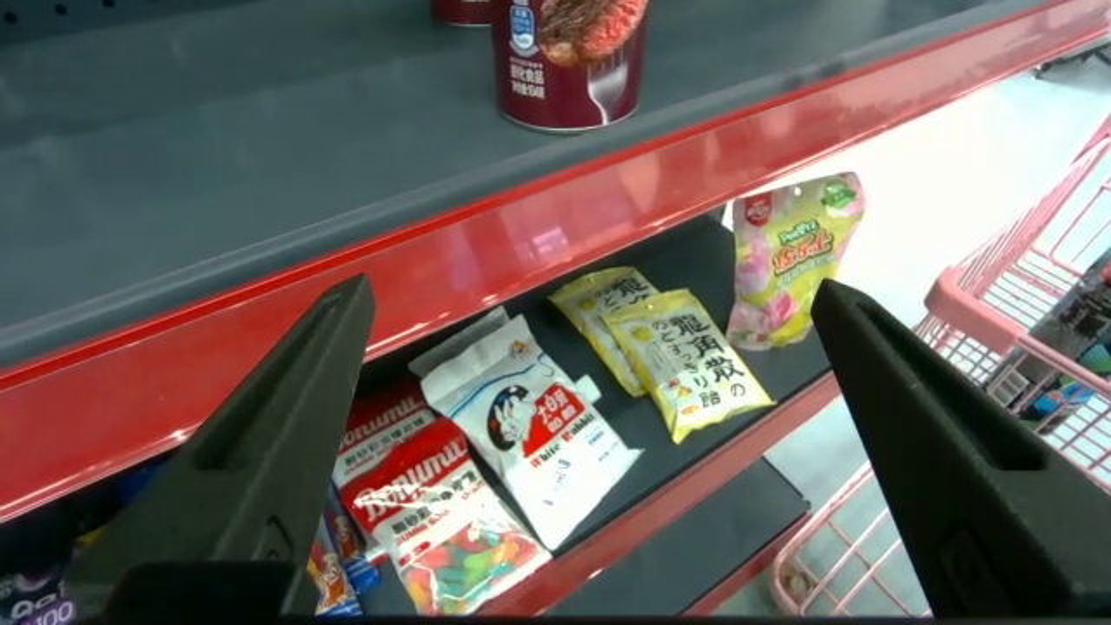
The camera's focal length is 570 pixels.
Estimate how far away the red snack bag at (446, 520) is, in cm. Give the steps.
Actual span ≈ 10.6 cm
Endpoints: (391, 559), (491, 490)
Span in the image = √((491 - 391)² + (559 - 490)²) = 121 px
Distance from the camera = focal length × actual span / span in the image = 570 × 10.6 / 121 = 49.9 cm
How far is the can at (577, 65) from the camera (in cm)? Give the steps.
Actual span ≈ 6.2 cm
Endpoints: (495, 65), (641, 65)
Span in the image = 641 - 495 = 146 px
Distance from the camera = focal length × actual span / span in the image = 570 × 6.2 / 146 = 24.2 cm
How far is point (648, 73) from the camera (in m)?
0.284
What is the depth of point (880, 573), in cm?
96.7
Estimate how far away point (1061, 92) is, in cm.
240.2
